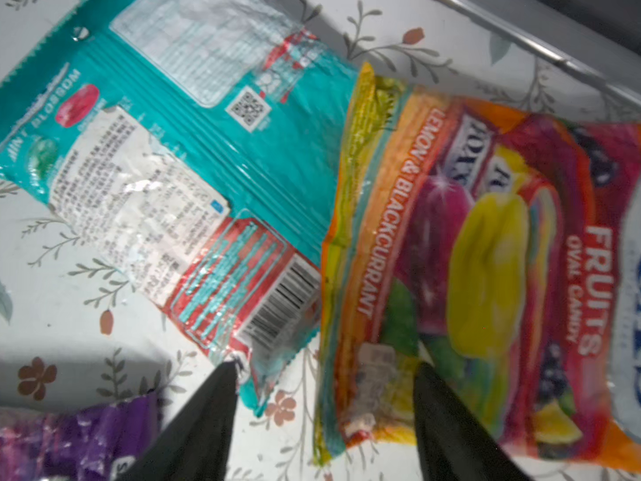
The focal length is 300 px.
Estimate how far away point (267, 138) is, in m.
0.113
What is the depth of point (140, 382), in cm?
13.0
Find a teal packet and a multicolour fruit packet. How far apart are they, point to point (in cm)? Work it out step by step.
Teal packet: at (162, 122), depth ≈ 10.9 cm
Multicolour fruit packet: at (513, 244), depth ≈ 10.2 cm
Gap across the image ≈ 13.1 cm
Depth gap = 10.9 − 10.2 = 0.7 cm
Distance = √(gap across the image² + depth gap²) = √(13.1² + 0.7²) = 13.1 cm
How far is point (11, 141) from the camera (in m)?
0.112
